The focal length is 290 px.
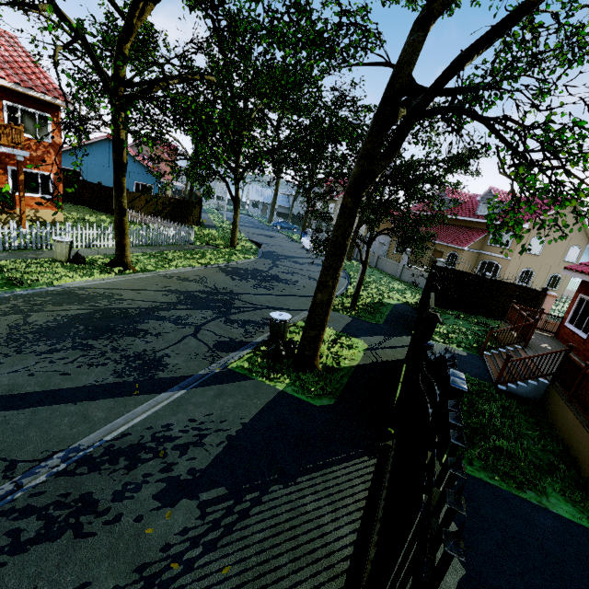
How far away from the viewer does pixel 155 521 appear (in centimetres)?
369

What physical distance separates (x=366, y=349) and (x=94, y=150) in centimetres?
3634

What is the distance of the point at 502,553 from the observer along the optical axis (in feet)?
13.3

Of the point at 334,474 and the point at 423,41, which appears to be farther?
the point at 423,41

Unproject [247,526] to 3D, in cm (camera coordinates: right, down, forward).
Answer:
(-61, 301, 382)

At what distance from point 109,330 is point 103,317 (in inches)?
36.4

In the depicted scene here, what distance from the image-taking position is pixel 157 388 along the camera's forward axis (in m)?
6.17

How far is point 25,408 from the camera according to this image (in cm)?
502

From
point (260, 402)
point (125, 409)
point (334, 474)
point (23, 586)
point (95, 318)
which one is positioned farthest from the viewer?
point (95, 318)

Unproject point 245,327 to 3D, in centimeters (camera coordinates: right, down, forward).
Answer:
(-165, 110, 988)

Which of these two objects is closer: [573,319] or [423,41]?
[423,41]

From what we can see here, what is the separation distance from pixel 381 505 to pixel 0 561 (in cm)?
451

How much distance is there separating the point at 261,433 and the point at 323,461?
47.0 inches

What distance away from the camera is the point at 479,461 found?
18.8ft

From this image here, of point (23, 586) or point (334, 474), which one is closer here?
point (23, 586)

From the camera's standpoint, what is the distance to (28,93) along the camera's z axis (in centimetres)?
1458

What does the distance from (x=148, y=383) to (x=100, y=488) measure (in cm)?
243

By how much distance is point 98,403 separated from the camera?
5.44m

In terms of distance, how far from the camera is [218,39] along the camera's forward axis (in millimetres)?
11039

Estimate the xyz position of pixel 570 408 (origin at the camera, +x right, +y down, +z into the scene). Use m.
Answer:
(6.42, 2.65, 6.86)

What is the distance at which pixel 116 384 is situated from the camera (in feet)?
19.8

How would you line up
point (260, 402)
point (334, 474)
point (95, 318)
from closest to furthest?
1. point (334, 474)
2. point (260, 402)
3. point (95, 318)

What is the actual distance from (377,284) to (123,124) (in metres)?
17.5
